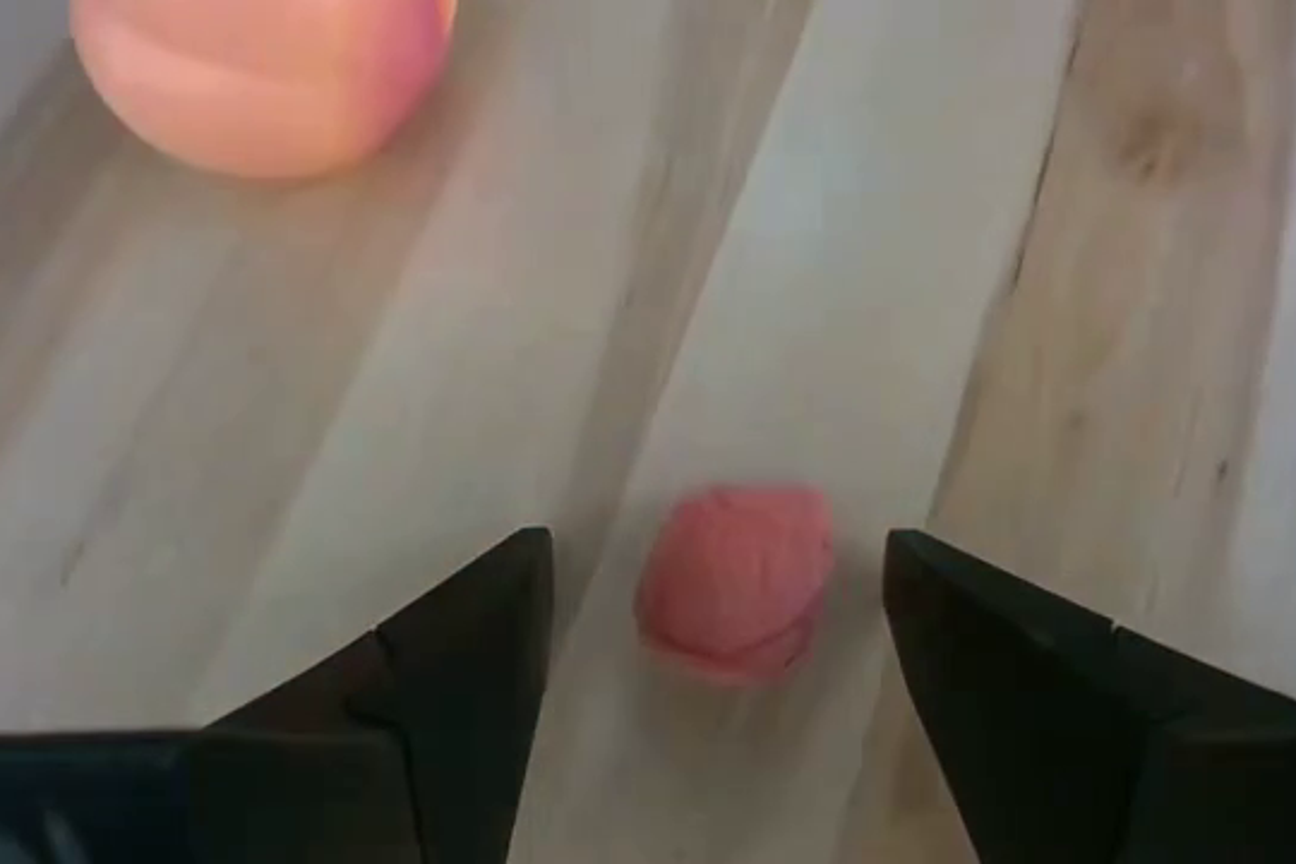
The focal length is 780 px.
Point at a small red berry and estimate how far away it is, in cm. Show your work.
Position in the image: (735, 577)
Edge pixels: (652, 554), (821, 599)
Apparent size = √((821 - 652)² + (599 - 554)²) = 175 px
Physical size ≈ 2.3 cm
Distance = focal length · physical size / apparent size = 780 · 2.3 / 175 = 10.3 cm
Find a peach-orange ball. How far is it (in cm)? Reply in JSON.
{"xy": [265, 80], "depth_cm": 10.4}
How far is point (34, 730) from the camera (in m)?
0.108
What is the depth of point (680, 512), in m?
0.109
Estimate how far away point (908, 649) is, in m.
0.096
